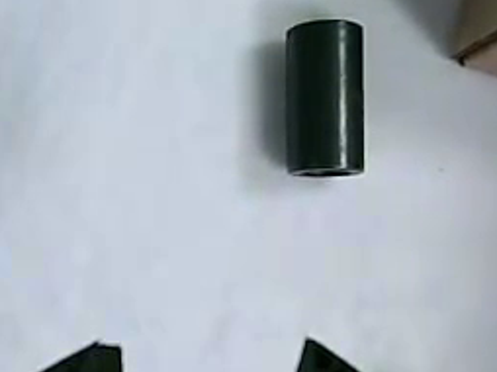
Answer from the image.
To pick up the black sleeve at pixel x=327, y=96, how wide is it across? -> Approximately 2 cm.
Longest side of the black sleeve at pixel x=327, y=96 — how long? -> Approximately 4 cm.
